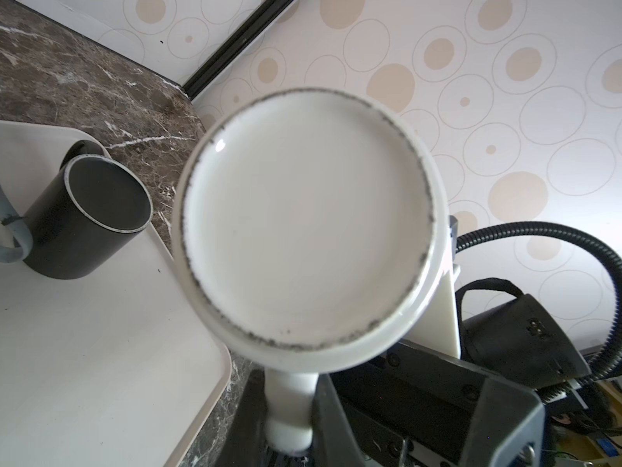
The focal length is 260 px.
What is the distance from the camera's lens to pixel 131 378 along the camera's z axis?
26.0cm

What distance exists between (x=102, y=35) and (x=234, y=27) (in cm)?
30.6

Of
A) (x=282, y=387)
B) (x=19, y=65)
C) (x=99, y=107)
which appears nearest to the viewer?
(x=282, y=387)

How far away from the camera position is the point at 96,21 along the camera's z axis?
448 millimetres

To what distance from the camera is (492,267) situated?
0.642m

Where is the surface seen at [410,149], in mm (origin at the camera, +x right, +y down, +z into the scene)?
(23, -19, 66)

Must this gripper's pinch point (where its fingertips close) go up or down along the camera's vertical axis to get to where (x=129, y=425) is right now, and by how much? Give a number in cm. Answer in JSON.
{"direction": "down", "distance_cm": 12.6}

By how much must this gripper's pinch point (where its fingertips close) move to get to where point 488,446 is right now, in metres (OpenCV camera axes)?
(0.074, 0.021, 0.008)

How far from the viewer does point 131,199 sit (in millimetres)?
246

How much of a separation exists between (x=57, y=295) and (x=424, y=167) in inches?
12.97

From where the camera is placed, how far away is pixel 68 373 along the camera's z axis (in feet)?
0.705

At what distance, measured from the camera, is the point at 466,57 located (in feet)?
1.949

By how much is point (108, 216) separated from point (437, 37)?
707 millimetres

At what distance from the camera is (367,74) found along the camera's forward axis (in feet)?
2.096

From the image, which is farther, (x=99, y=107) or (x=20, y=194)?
(x=99, y=107)

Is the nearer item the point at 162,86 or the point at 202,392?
the point at 202,392

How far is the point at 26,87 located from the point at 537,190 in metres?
0.893

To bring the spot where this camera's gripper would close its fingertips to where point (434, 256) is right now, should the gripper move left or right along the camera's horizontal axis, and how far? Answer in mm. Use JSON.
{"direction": "right", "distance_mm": 38}

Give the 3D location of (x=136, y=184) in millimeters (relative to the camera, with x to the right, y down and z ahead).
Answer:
(-186, -49, 259)

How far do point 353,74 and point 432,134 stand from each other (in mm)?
230

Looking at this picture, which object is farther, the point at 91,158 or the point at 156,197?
the point at 156,197

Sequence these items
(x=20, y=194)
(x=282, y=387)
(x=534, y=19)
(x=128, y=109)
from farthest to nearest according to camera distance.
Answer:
(x=534, y=19), (x=128, y=109), (x=20, y=194), (x=282, y=387)

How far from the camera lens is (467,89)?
1.978 feet

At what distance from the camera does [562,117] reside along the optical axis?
57.6 cm

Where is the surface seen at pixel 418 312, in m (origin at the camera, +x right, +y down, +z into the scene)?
(0.024, 0.017, 0.062)

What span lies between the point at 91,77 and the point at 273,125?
0.529 m

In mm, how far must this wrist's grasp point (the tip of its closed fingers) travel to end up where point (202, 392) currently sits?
304
